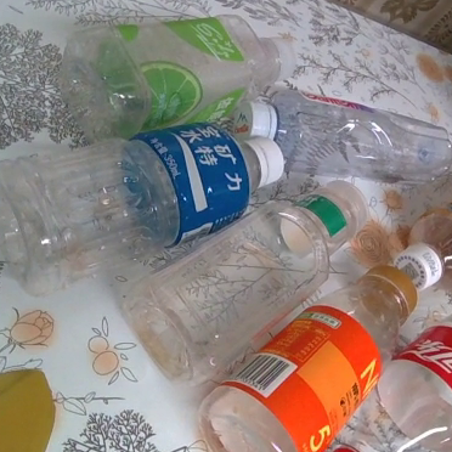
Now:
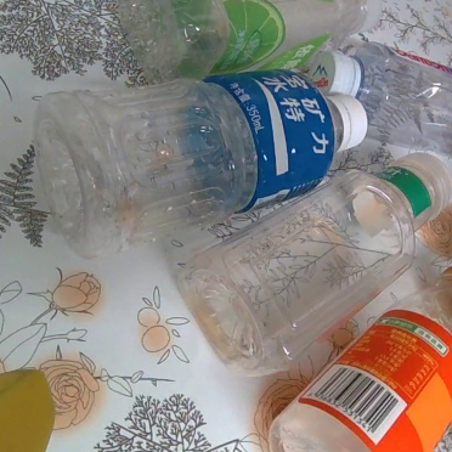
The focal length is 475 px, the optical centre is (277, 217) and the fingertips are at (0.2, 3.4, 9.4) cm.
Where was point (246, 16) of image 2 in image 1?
[164, 81]
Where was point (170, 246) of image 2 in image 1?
[115, 281]
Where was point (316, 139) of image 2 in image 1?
[230, 178]
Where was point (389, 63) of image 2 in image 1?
[300, 107]
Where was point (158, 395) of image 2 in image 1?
[110, 412]
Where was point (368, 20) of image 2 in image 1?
[284, 70]
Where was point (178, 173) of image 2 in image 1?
[107, 217]
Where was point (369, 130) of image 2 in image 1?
[296, 165]
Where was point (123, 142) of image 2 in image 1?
[56, 197]
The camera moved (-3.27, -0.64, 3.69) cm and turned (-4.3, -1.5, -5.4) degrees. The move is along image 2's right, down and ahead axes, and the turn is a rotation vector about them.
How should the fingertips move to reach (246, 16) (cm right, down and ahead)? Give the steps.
Same point in image 1: (164, 81)
Lens distortion: small
Without the rotation = (164, 81) rotated by (4.3, 1.5, 5.4) degrees = (190, 33)
Shift in x = 190 − 246 = -56 px
Pixels from centre = 190 − 277 = -87 px
Depth = (focal length × move right − pixels from centre × move ahead) / shift = (475 × (-3.27) − (-87) × 3.69) / (-56) = (-1553.25 − (-321.03)) / (-56) = -1232.22 / (-56) = 22.0 cm
Right of the camera = (x − centre x) × depth / focal length = (246 − 277) × 22.0 / 475 = -1.4 cm
Down from the camera = (y − centre y) × depth / focal length = (16 − 217) × 22.0 / 475 = -9.3 cm
Offset = (right, down, depth) − fingertips = (-1.4, -9.3, 22.0) − (0.2, 3.4, 9.4) = (-1.6, -12.7, 12.6) cm
Between the fingers? no
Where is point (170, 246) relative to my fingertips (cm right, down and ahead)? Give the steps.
Same point in image 1: (115, 281)
Lens distortion: small
Without the rotation = (115, 281) rotated by (4.3, 1.5, 5.4) degrees = (126, 230)
Shift in x = 126 − 170 = -44 px
Pixels from centre = 126 − 277 = -151 px
Depth = (focal length × move right − pixels from centre × move ahead) / shift = (475 × (-3.27) − (-151) × 3.69) / (-44) = (-1553.25 − (-557.19)) / (-44) = -996.06 / (-44) = 22.6 cm
Right of the camera = (x − centre x) × depth / focal length = (170 − 277) × 22.6 / 475 = -5.1 cm
Down from the camera = (y − centre y) × depth / focal length = (246 − 217) × 22.6 / 475 = 1.4 cm
Offset = (right, down, depth) − fingertips = (-5.1, 1.4, 22.6) − (0.2, 3.4, 9.4) = (-5.3, -2.0, 13.2) cm
Between the fingers? no
